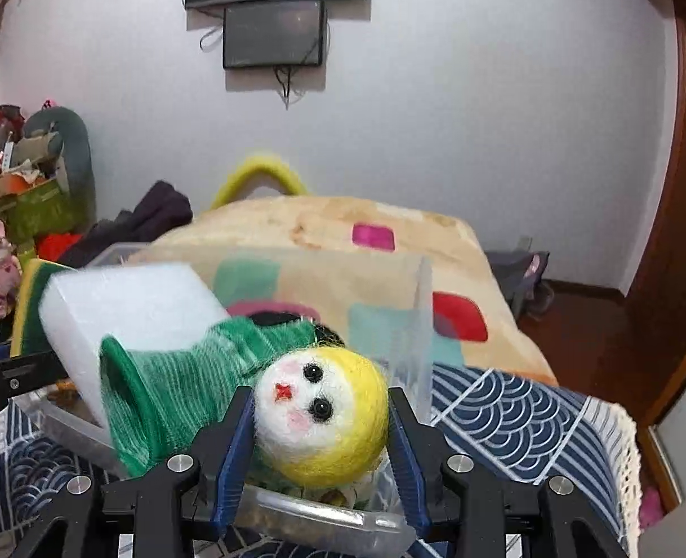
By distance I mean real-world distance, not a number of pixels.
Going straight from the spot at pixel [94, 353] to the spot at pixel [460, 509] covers 0.135 meters.
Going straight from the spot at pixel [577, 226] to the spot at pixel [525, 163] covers 0.481 meters.
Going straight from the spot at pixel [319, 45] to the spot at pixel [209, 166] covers 0.704 meters.
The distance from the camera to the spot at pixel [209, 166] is 1.411 meters.
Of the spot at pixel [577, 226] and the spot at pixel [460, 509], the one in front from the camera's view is the spot at pixel [460, 509].
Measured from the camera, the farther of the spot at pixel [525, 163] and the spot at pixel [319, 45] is the spot at pixel [525, 163].
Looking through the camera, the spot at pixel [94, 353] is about 0.109 meters away.
